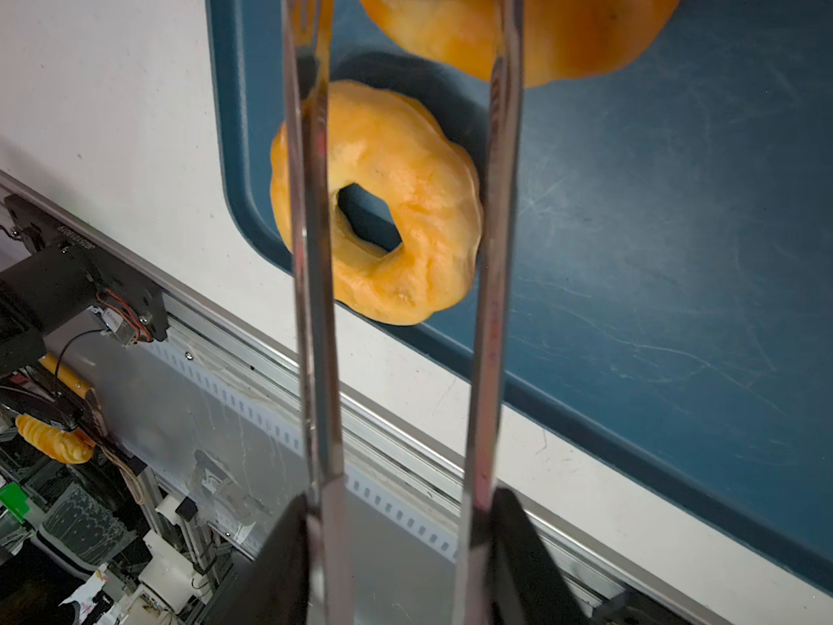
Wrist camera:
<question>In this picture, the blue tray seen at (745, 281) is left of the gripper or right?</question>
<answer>I'd say right.</answer>
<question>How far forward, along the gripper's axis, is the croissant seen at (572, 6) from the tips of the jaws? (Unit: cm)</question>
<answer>The croissant seen at (572, 6) is 6.3 cm ahead.</answer>
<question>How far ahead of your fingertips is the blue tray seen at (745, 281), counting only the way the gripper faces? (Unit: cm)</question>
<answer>About 7.4 cm along the axis.</answer>
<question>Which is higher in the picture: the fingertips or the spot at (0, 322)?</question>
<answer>The spot at (0, 322) is higher in the picture.</answer>
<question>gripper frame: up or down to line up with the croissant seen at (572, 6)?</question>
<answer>You'd move up.</answer>
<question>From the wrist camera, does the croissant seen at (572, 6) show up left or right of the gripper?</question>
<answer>Pretty sure it's right.</answer>
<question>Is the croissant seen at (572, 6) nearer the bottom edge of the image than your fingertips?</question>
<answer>No.</answer>
